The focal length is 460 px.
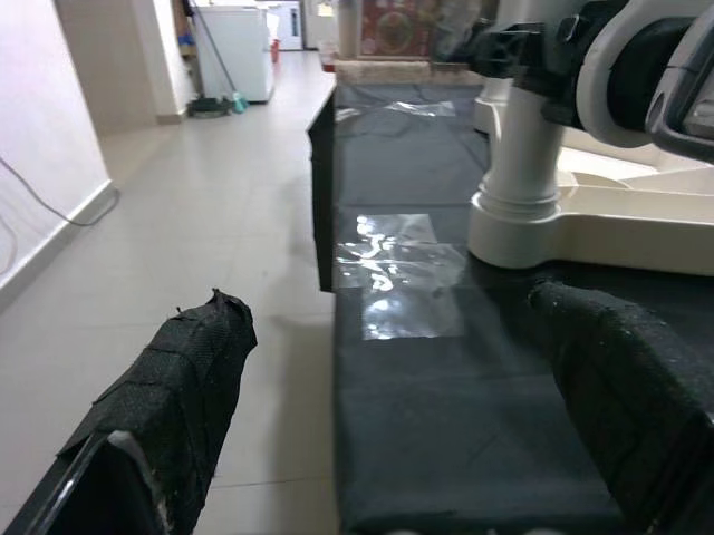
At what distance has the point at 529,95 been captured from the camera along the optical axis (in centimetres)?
25.1

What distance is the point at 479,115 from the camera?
0.58m

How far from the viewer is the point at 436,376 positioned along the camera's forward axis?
0.22m

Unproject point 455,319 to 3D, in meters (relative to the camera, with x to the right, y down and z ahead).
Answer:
(0.057, 0.031, 0.259)

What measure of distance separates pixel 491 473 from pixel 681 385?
0.13m

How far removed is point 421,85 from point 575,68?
672 mm

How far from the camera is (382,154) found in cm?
50.5

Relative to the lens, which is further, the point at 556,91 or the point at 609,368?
the point at 556,91

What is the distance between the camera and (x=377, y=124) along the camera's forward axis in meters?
0.60

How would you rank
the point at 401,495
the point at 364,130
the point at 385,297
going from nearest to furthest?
the point at 401,495, the point at 385,297, the point at 364,130

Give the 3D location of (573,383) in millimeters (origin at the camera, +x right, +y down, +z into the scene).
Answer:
(42, 23, 86)

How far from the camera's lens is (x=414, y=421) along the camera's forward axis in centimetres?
19.6

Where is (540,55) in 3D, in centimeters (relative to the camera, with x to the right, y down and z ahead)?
(9.5, -10.8, 22.9)

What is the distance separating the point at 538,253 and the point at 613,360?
24.2 centimetres

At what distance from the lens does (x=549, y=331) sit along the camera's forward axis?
9.5cm

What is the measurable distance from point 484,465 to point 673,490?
126mm

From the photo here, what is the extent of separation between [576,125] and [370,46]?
103.2cm

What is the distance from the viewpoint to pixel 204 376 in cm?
7.7

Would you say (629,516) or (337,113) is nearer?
(629,516)

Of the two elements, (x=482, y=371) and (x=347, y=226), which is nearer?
(x=482, y=371)

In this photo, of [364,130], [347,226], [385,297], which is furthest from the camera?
[364,130]

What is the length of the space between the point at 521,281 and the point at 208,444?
0.25 metres

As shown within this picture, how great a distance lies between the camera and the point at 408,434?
0.19 meters
